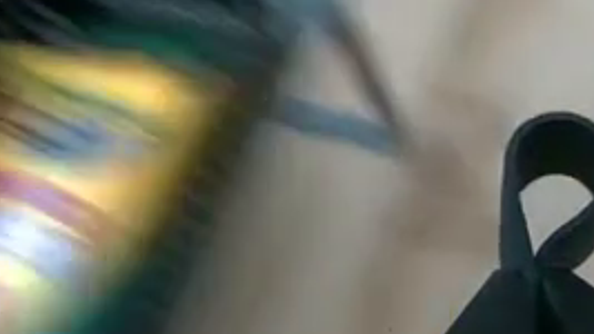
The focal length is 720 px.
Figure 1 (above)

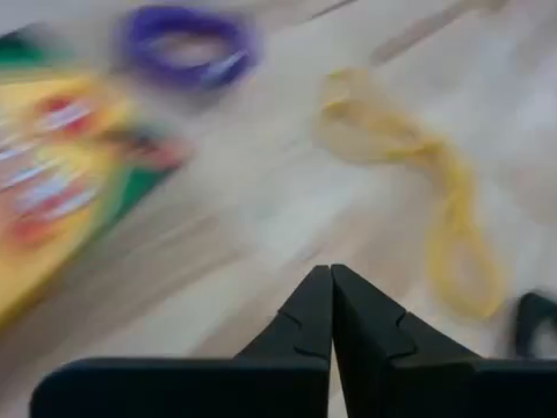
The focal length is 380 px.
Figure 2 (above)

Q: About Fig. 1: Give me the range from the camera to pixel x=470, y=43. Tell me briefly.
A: That's 39.6 cm.
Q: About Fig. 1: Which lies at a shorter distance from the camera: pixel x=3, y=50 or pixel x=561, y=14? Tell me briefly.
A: Pixel x=3, y=50 is in front.
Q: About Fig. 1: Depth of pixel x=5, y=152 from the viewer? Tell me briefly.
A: Pixel x=5, y=152 sits about 24.4 cm away.
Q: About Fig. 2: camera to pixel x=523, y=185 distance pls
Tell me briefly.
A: Estimated at 20.3 cm.
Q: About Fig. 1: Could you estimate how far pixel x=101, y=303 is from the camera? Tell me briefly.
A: Roughly 21.7 cm from the viewpoint.
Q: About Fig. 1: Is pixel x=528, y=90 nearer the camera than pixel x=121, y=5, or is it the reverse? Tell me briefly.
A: Going with pixel x=121, y=5.
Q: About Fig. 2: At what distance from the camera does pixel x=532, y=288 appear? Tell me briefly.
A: It's roughly 17.1 cm from the lens.
